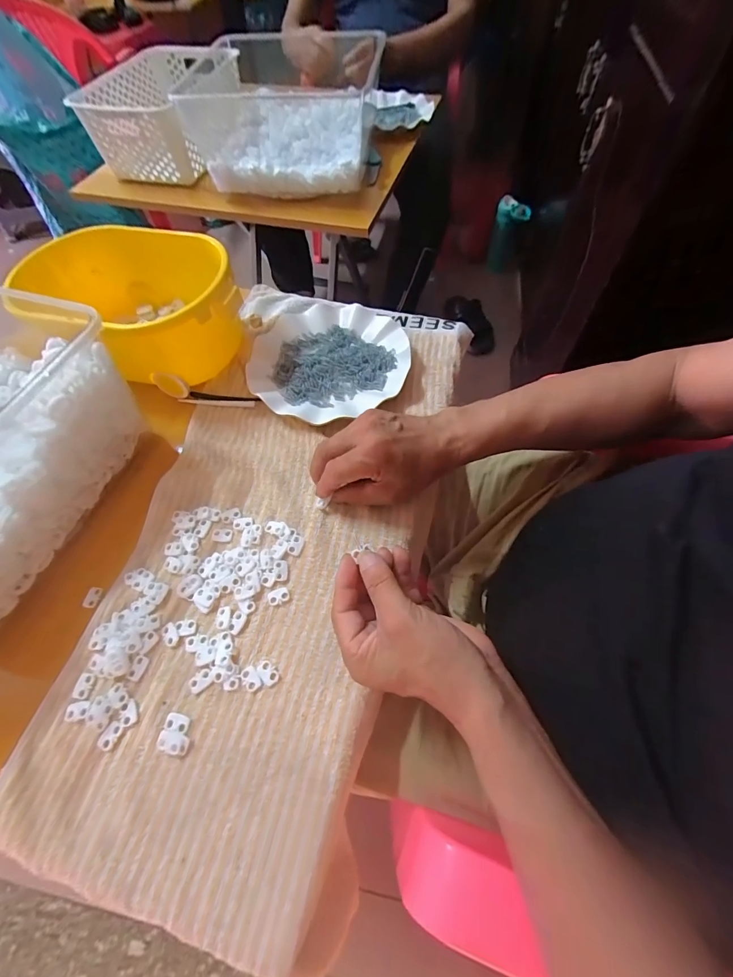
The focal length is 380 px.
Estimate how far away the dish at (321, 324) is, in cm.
45.4
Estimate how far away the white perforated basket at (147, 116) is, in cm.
75.3
